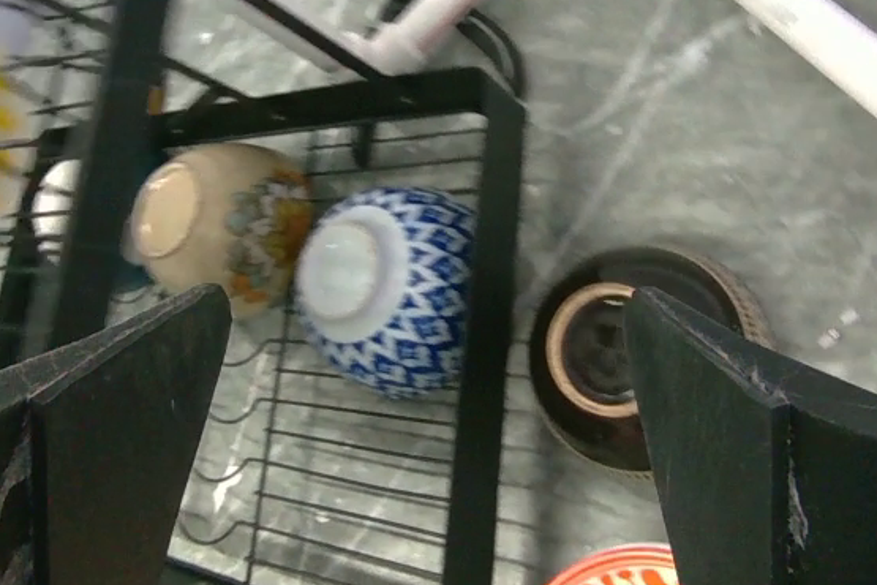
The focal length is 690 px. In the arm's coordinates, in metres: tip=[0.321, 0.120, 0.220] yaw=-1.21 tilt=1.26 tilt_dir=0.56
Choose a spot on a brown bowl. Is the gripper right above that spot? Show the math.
Brown bowl: at (575, 347)
Where the gripper would land: (676, 379)
Offset right in the picture ~ -0.025 m
Offset up in the picture ~ 0.010 m
Picture right, in the arm's axes = (cos(yaw), sin(yaw)) = (cos(-1.21), sin(-1.21)) = (0.353, -0.936)
Picture up, in the arm's axes = (-sin(yaw), cos(yaw)) = (0.936, 0.353)
Move = offset right * picture right + offset up * picture up = -0.025 * (0.353, -0.936) + 0.010 * (0.936, 0.353) = (0.001, 0.027) m
Target = tip + move = (0.321, 0.120) + (0.001, 0.027) = (0.322, 0.147) m
Length of the move = sqrt(0.001**2 + 0.027**2) = 0.027 m
Lined up (within 0.02 m)? 0.027 >= 0.02, so no
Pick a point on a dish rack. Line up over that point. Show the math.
Dish rack: at (362, 114)
Where the gripper would land: (676, 379)
Offset right in the picture ~ -0.154 m
Offset up in the picture ~ 0.156 m
Picture right, in the arm's axes = (cos(yaw), sin(yaw)) = (cos(-1.21), sin(-1.21)) = (0.353, -0.936)
Picture up, in the arm's axes = (-sin(yaw), cos(yaw)) = (0.936, 0.353)
Move = offset right * picture right + offset up * picture up = -0.154 * (0.353, -0.936) + 0.156 * (0.936, 0.353) = (0.092, 0.199) m
Target = tip + move = (0.321, 0.120) + (0.092, 0.199) = (0.413, 0.319) m
Length of the move = sqrt(0.092**2 + 0.199**2) = 0.219 m
Lined up before the move (within 0.02 m)? 0.219 >= 0.02, so no
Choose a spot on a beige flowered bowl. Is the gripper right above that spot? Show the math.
Beige flowered bowl: at (223, 212)
Where the gripper would land: (676, 379)
Offset right in the picture ~ -0.224 m
Offset up in the picture ~ 0.098 m
Picture right, in the arm's axes = (cos(yaw), sin(yaw)) = (cos(-1.21), sin(-1.21)) = (0.353, -0.936)
Picture up, in the arm's axes = (-sin(yaw), cos(yaw)) = (0.936, 0.353)
Move = offset right * picture right + offset up * picture up = -0.224 * (0.353, -0.936) + 0.098 * (0.936, 0.353) = (0.013, 0.244) m
Target = tip + move = (0.321, 0.120) + (0.013, 0.244) = (0.334, 0.364) m
Length of the move = sqrt(0.013**2 + 0.244**2) = 0.244 m
Lined up (within 0.02 m)? 0.244 >= 0.02, so no
